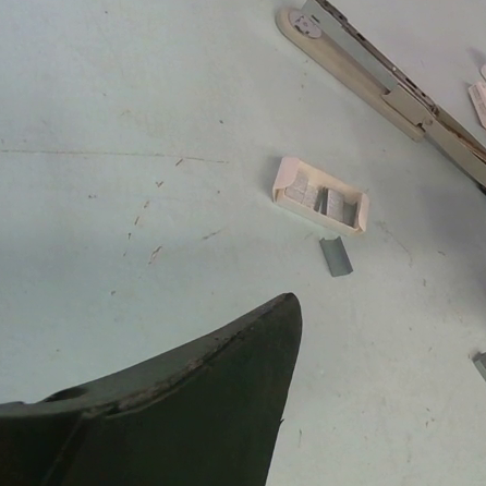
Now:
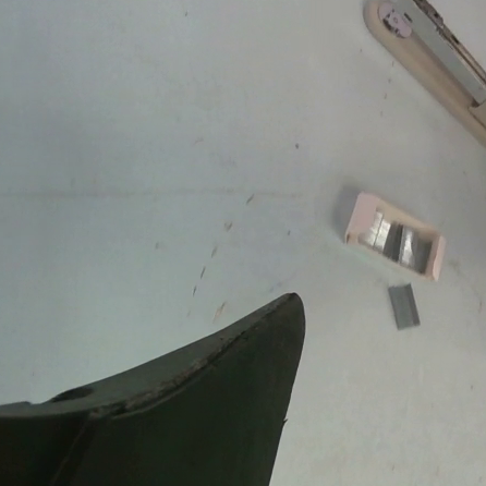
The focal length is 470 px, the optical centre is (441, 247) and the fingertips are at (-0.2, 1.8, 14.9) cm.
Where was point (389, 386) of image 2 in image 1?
[328, 324]
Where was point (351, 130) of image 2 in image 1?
[271, 111]
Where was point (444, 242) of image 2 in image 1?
[367, 200]
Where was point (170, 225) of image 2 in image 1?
[102, 180]
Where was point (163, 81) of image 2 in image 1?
[89, 63]
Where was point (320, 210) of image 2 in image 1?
[248, 175]
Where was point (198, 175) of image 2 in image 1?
[127, 141]
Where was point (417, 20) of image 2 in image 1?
[325, 20]
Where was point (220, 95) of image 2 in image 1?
[144, 77]
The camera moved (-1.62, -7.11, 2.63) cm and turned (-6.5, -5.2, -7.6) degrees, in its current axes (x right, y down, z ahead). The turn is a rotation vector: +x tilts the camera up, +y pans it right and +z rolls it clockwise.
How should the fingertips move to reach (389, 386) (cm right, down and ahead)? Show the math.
Same point in image 1: (328, 324)
Lens distortion: small
Corrected for the turn = (328, 324) rotated by (6.5, 5.2, 7.6) degrees = (368, 257)
Shift in y = 257 - 386 = -129 px
Pixels from centre = 257 - 247 = 10 px
Depth = (focal length * move down - pixels from centre * move ahead) / shift = (470 * (-7.11) - 10 * 2.63) / (-129) = (-3341.7 - 26.3) / (-129) = -3368 / (-129) = 26.1 cm
Right of the camera = (x - centre x) * depth / focal length = (389 - 441) * 26.1 / 470 = -2.9 cm
Down from the camera = (y - centre y) * depth / focal length = (386 - 247) * 26.1 / 470 = 7.7 cm
From the fingertips = (right, down, depth) - fingertips = (-2.9, 7.7, 26.1) - (-0.2, 1.8, 14.9) = (-2.7, 5.9, 11.2) cm
Between the fingers? no
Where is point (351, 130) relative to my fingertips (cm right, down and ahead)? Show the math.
Same point in image 1: (271, 111)
Lens distortion: small
Corrected for the turn = (271, 111) rotated by (6.5, 5.2, 7.6) degrees = (335, 36)
Shift in y = 36 - 130 = -94 px
Pixels from centre = 36 - 247 = -211 px
Depth = (focal length * move down - pixels from centre * move ahead) / shift = (470 * (-7.11) - (-211) * 2.63) / (-94) = (-3341.7 - (-554.93)) / (-94) = -2786.77 / (-94) = 29.6 cm
Right of the camera = (x - centre x) * depth / focal length = (351 - 441) * 29.6 / 470 = -5.7 cm
Down from the camera = (y - centre y) * depth / focal length = (130 - 247) * 29.6 / 470 = -7.4 cm
From the fingertips = (right, down, depth) - fingertips = (-5.7, -7.4, 29.6) - (-0.2, 1.8, 14.9) = (-5.5, -9.2, 14.7) cm
Between the fingers? no
